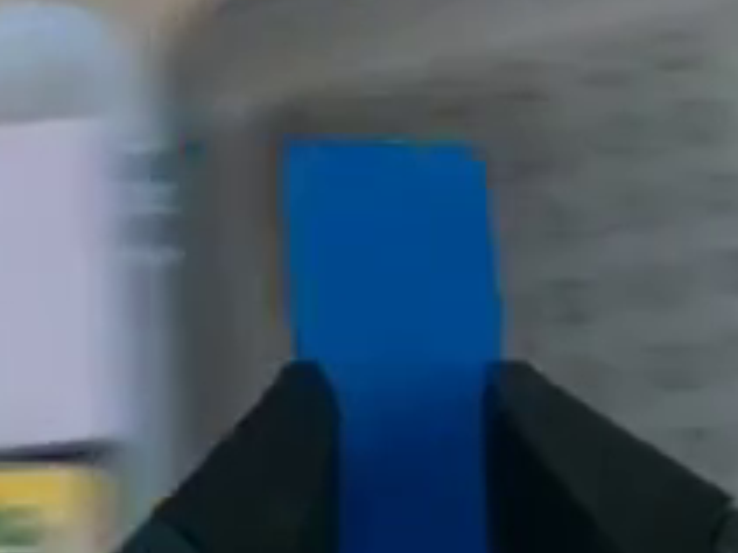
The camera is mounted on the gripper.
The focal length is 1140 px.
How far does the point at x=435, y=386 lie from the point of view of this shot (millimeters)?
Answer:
102 mm.
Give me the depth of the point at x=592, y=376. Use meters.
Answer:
0.22 m.
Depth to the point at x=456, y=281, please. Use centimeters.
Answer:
11 cm.
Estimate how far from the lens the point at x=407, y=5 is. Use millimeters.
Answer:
258 mm.
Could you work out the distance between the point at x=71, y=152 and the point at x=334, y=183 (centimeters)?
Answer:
15 cm.
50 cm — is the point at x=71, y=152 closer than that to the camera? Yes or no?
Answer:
Yes.
